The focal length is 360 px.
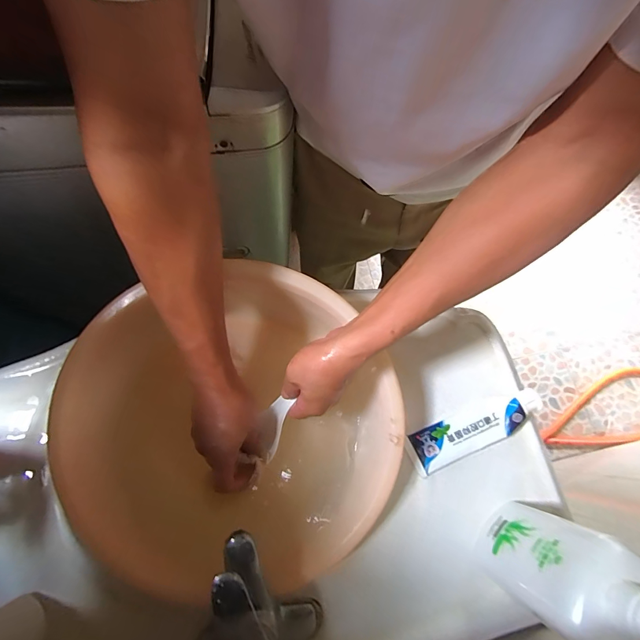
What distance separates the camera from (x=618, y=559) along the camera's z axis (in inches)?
11.04

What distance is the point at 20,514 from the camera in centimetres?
40.4

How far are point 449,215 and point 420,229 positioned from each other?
27.3cm

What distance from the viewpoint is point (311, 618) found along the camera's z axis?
0.380 metres

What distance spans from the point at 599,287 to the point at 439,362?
146.9 cm

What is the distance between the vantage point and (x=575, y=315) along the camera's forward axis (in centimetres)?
146.0

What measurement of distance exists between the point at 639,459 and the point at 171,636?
1.434 m

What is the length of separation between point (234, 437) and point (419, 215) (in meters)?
0.401

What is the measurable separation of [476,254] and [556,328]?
4.615 ft

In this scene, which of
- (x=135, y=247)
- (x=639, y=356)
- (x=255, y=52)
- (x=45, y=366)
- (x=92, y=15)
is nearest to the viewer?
(x=92, y=15)

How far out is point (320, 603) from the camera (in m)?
0.391

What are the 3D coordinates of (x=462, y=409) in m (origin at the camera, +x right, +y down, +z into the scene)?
(0.184, 0.115, 0.459)

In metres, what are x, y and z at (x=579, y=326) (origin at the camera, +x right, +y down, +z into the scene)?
(1.027, 0.029, 1.424)

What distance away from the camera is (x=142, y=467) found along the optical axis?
0.410 metres

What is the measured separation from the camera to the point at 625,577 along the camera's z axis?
0.271m

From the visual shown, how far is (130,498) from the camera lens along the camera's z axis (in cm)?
39.7

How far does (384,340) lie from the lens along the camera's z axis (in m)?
0.320

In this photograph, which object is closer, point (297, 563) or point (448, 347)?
point (297, 563)

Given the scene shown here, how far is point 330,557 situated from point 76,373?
1.102ft

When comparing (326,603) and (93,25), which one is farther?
(326,603)

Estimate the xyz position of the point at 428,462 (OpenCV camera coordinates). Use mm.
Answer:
(135, 177, 441)

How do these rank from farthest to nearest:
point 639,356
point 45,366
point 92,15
point 639,356, point 45,366, point 92,15

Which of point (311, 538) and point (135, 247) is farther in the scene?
point (311, 538)
